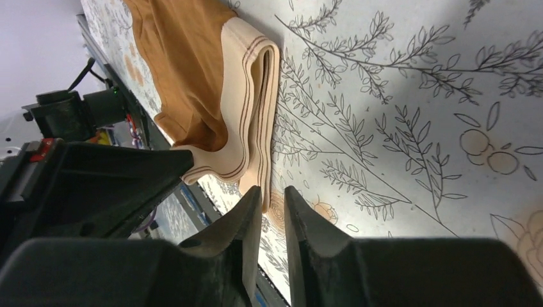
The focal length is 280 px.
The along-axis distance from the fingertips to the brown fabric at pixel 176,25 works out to 14 centimetres.
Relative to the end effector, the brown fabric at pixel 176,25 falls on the left.
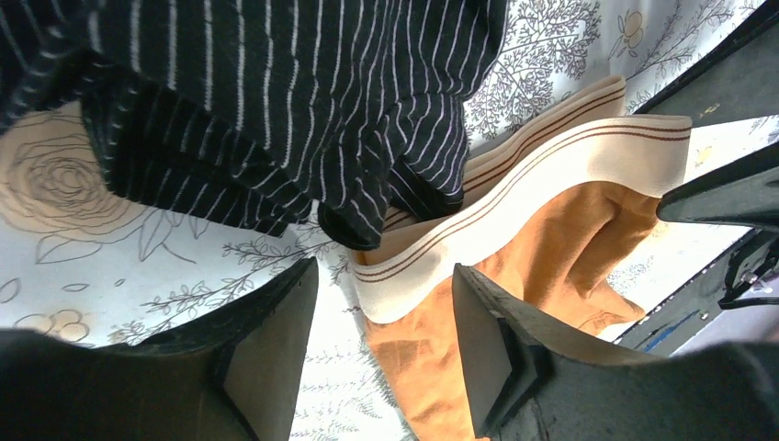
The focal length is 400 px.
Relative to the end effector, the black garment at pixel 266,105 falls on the left.
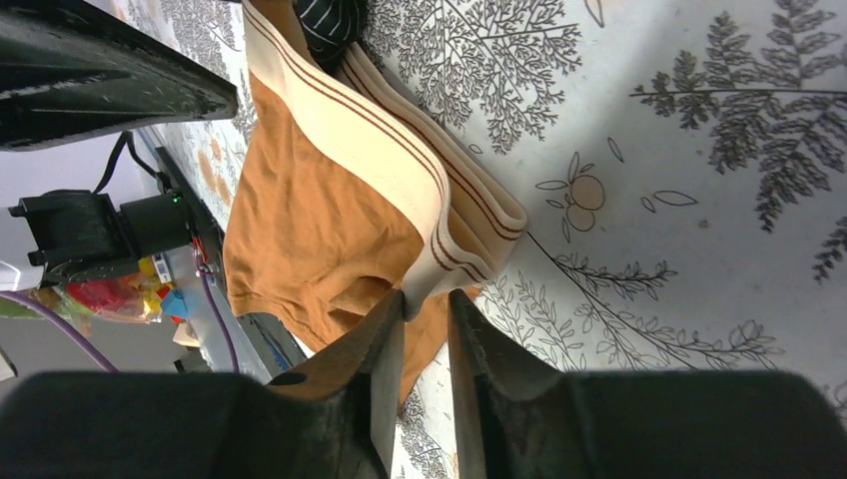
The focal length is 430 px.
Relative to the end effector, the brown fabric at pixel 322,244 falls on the left.
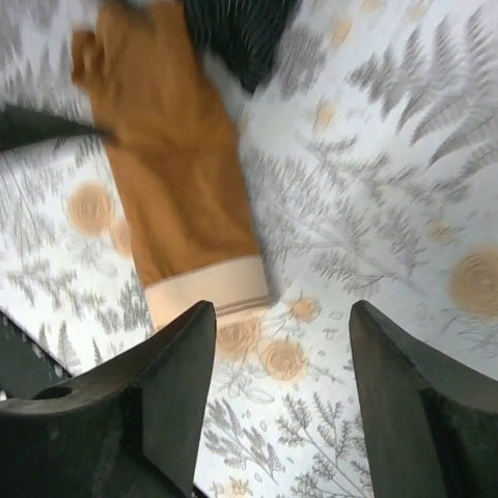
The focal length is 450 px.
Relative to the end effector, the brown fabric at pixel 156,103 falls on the left.
